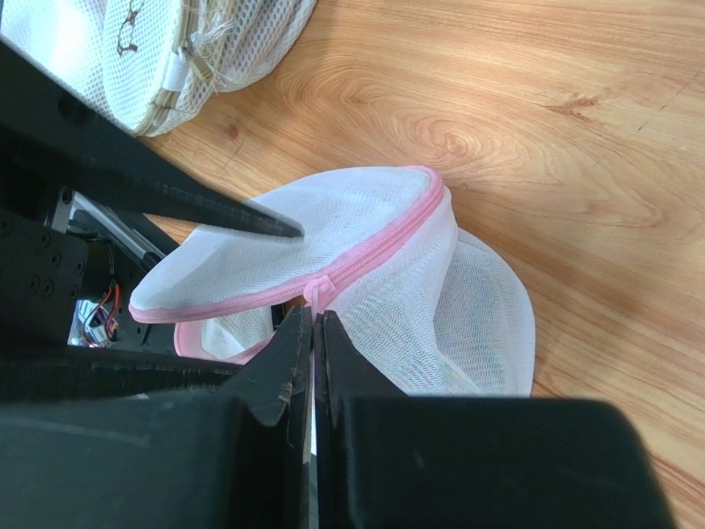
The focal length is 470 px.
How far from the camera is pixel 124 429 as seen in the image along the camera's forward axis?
1.27 inches

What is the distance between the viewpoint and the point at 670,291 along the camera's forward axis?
224mm

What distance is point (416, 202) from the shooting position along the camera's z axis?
174mm

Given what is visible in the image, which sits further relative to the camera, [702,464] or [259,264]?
[702,464]

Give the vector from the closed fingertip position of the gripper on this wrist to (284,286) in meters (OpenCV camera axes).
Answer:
(-0.011, -0.009, 0.006)

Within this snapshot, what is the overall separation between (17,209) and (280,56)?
273 mm

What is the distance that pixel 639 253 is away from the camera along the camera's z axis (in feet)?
0.759

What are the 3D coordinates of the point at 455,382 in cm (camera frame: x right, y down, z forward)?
(3.8, 4.4, 17.9)

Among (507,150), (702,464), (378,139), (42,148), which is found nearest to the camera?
(42,148)

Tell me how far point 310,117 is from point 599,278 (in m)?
0.219

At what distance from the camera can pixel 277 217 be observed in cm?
16.1

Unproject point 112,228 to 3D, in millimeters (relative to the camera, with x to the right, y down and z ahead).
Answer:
(-258, -38, 489)

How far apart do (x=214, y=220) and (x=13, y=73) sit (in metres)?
0.063

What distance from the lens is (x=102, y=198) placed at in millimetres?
131

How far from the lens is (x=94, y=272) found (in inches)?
17.81

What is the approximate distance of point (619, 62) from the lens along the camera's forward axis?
0.783 feet

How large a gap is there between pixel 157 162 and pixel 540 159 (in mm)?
202

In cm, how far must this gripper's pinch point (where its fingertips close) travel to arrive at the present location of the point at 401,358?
4.0

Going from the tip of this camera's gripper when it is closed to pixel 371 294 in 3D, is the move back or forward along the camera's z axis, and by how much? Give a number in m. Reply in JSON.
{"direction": "forward", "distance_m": 0.018}

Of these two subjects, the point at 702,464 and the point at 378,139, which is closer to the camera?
the point at 702,464

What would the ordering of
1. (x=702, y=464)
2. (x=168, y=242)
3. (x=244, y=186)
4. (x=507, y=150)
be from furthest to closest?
(x=168, y=242), (x=244, y=186), (x=507, y=150), (x=702, y=464)

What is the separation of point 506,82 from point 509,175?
53 millimetres

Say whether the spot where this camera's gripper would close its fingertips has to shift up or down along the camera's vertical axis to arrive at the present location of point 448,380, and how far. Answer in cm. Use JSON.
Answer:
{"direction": "down", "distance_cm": 2.6}

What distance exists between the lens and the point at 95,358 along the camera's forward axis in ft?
0.400

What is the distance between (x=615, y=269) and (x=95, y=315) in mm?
473

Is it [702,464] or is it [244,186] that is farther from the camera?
[244,186]

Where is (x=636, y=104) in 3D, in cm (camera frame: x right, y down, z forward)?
(13.5, -7.6, 23.4)
